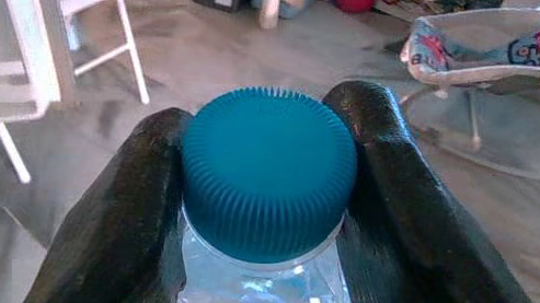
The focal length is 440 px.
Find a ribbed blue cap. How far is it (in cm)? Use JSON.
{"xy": [270, 155], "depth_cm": 7.4}
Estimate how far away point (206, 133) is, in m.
0.079
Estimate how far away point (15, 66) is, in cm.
73.6
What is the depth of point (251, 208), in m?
0.069
